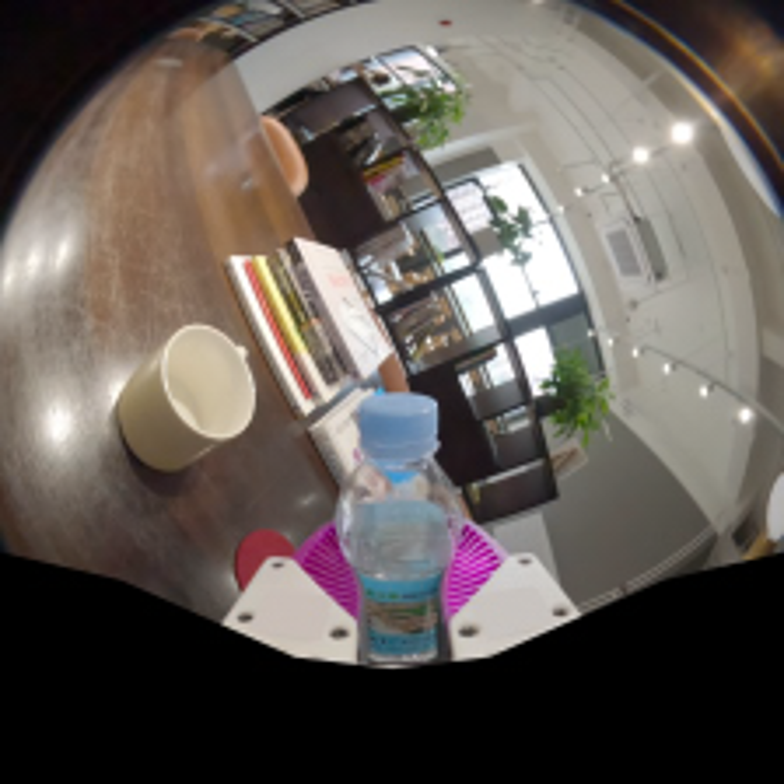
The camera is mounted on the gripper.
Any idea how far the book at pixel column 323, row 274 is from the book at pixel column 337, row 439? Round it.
0.25 m
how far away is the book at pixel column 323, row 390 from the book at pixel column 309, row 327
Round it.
0.09 m
